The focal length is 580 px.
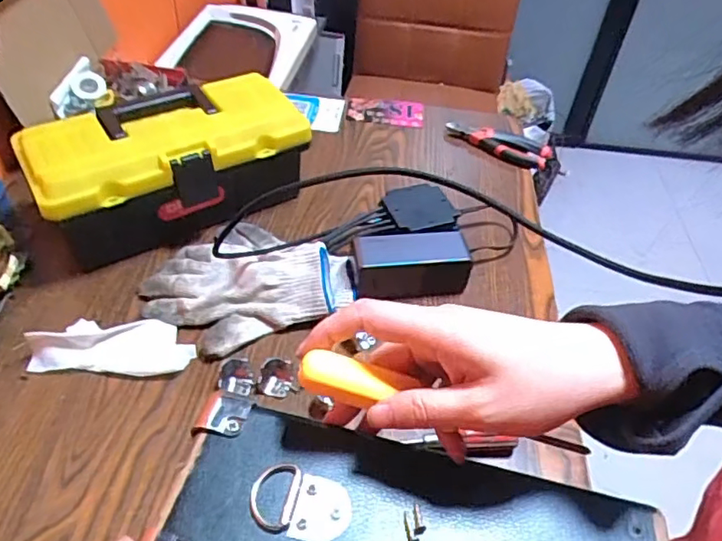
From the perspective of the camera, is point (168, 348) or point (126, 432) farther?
point (168, 348)

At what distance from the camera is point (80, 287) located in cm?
62.5

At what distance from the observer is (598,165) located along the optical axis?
1952 millimetres

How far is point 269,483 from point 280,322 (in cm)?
32.3

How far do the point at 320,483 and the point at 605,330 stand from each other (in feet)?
0.50

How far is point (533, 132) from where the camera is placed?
5.514 feet

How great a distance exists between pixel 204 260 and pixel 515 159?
0.46 meters

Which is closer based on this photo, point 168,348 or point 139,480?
point 139,480

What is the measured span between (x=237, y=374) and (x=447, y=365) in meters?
0.33

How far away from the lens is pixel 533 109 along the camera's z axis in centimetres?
180.0

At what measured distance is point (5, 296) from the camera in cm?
59.3

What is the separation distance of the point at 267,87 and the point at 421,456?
1.660 ft

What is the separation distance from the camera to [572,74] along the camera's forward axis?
1745 mm

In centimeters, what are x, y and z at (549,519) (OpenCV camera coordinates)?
(9.1, 12.0, 28.2)

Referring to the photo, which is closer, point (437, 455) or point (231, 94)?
point (437, 455)

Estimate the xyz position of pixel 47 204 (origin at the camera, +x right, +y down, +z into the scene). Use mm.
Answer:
(-294, -62, 551)

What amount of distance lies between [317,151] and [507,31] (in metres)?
0.92

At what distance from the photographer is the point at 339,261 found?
0.66m

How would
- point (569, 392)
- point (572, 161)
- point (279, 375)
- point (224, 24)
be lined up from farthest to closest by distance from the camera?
point (572, 161)
point (224, 24)
point (279, 375)
point (569, 392)

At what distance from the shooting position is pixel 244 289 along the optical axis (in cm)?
60.9

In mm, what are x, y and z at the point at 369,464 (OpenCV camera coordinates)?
(5, 99, 300)

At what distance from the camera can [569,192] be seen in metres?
1.88

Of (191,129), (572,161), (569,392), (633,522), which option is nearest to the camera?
(569,392)
